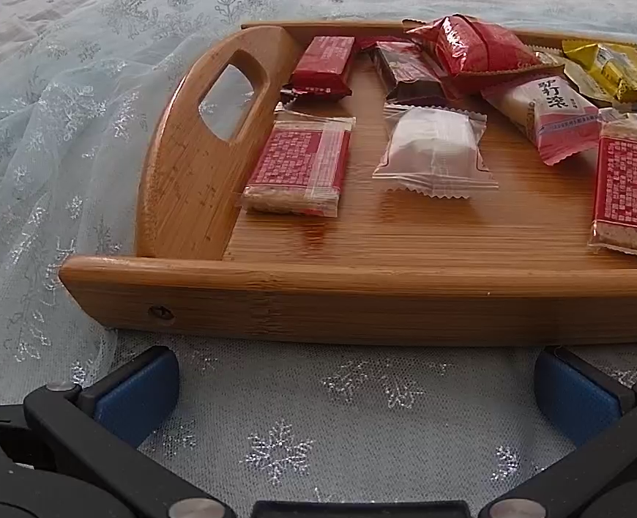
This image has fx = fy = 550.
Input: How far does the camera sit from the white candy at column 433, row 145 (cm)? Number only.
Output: 20.1
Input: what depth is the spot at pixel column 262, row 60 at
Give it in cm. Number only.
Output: 28.8
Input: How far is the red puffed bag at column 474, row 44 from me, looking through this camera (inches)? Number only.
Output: 10.0
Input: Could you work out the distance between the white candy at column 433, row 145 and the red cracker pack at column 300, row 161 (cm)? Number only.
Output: 5.3
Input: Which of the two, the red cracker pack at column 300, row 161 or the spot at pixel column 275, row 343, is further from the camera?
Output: red cracker pack at column 300, row 161
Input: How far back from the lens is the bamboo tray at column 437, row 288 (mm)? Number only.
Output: 140
